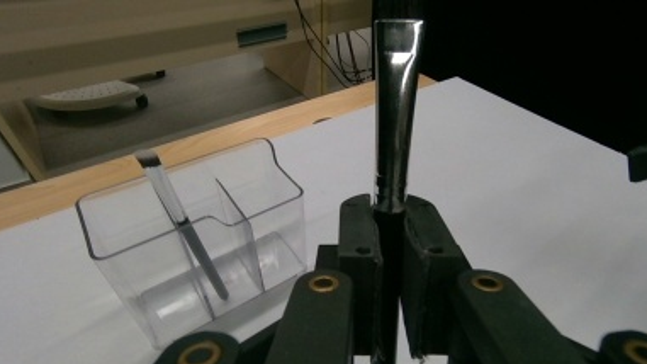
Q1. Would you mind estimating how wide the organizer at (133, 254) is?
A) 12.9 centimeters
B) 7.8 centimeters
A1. A

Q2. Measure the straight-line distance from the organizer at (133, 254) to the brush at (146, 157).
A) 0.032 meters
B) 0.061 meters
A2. B

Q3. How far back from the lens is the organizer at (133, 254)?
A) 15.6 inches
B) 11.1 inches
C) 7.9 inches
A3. C

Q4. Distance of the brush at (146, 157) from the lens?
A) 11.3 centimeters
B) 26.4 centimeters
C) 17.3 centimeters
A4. C

